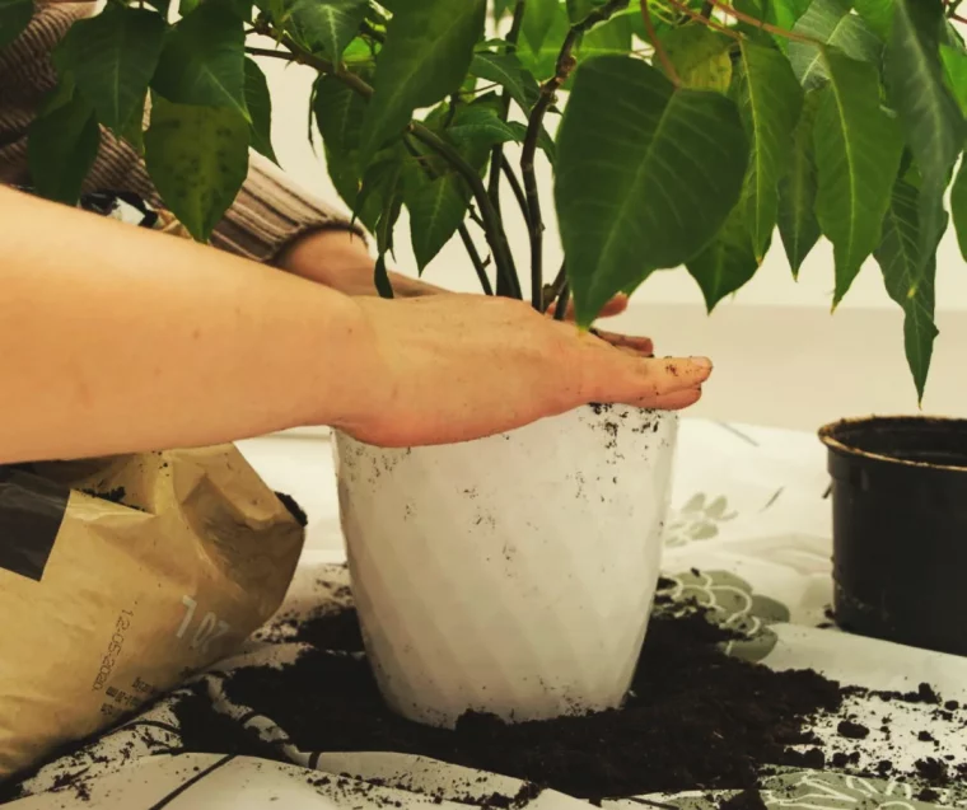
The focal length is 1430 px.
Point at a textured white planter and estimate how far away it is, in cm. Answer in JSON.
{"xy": [508, 562], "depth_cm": 73.4}
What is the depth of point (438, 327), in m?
0.669
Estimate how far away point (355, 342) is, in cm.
62.7
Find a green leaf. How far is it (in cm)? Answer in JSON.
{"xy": [641, 176], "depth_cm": 52.7}
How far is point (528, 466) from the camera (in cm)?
72.2
